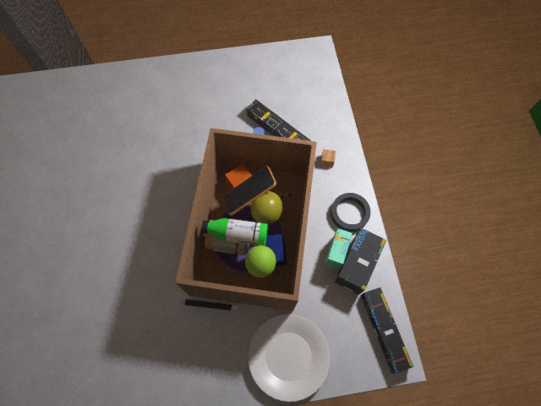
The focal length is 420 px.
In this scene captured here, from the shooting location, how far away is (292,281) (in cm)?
104.5

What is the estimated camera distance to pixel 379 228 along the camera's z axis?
110.0 cm

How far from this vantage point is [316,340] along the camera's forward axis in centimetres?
98.4

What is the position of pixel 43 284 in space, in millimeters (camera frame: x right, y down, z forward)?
(-566, 204, 1039)

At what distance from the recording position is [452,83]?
88.38 inches

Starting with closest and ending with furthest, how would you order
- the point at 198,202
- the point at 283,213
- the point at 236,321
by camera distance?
the point at 198,202, the point at 236,321, the point at 283,213

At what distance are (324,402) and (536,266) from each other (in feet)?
3.715

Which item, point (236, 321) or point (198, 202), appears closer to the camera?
point (198, 202)

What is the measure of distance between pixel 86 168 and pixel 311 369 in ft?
2.614

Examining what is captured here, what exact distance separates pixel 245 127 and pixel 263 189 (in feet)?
0.954

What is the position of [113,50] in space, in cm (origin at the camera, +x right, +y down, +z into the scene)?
(-86.8, -84.5, 230.5)

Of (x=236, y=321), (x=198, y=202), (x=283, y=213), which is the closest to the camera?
(x=198, y=202)

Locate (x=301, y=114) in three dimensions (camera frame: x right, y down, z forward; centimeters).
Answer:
(9.1, -26.0, 122.7)

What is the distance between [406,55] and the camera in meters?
2.311

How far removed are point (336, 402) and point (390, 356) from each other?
84.8 centimetres

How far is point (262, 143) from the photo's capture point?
40.29 inches

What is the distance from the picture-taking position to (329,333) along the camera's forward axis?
100.2 centimetres

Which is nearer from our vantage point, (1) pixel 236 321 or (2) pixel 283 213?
(1) pixel 236 321

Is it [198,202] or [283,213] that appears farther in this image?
[283,213]

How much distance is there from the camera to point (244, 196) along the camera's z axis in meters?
1.014

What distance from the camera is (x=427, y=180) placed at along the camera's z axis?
2032 millimetres

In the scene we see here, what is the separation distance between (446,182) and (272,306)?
4.539 feet

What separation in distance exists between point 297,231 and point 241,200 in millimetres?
182
